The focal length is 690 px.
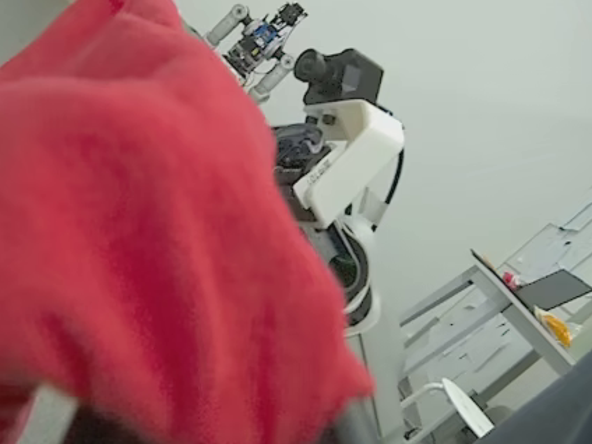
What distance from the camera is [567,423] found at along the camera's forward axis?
0.72 meters

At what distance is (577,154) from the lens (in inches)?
142.54

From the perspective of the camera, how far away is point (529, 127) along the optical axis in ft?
11.89

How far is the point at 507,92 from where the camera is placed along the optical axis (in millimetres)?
3615
